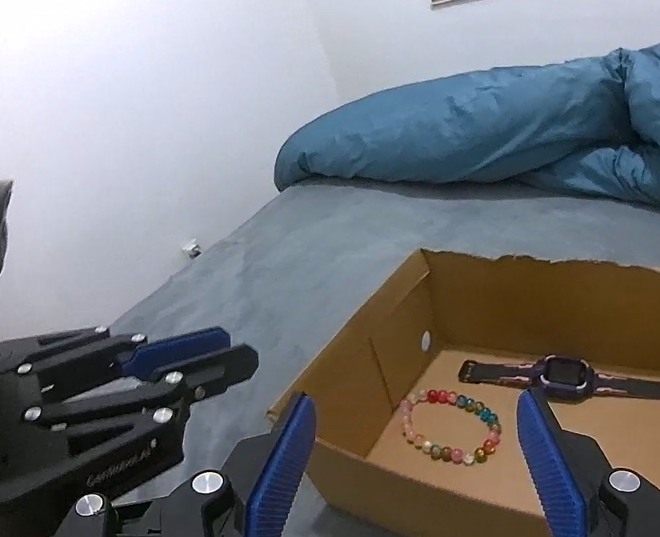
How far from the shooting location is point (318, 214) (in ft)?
2.815

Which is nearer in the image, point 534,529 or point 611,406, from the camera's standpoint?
point 534,529

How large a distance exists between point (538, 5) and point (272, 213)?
148.6cm

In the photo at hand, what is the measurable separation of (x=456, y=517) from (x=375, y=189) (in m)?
0.763

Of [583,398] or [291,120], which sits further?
[291,120]

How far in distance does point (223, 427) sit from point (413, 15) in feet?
6.552

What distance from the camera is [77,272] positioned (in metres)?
1.305

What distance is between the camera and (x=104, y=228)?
136.9cm

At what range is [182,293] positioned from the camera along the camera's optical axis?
0.732 m

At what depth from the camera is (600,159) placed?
571 millimetres

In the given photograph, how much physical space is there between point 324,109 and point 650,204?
1.875 meters

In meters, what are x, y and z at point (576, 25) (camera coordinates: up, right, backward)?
(1.076, 0.975, -1.347)

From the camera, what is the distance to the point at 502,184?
2.443 feet

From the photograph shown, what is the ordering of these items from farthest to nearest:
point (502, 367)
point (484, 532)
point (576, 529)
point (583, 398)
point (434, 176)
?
point (434, 176) → point (502, 367) → point (583, 398) → point (484, 532) → point (576, 529)

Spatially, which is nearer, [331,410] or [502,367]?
[331,410]

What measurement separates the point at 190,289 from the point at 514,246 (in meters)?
0.552

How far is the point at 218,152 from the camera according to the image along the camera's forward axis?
1.701 meters

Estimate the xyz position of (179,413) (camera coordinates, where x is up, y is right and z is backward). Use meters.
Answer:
(-0.051, -0.058, -0.142)

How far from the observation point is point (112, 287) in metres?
1.408

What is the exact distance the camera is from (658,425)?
0.772 ft

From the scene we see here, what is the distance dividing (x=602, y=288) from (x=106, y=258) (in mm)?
1518

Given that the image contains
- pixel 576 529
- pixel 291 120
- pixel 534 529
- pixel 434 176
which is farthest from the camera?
pixel 291 120

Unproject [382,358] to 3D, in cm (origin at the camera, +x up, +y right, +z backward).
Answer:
(-7.5, 4.3, -34.0)
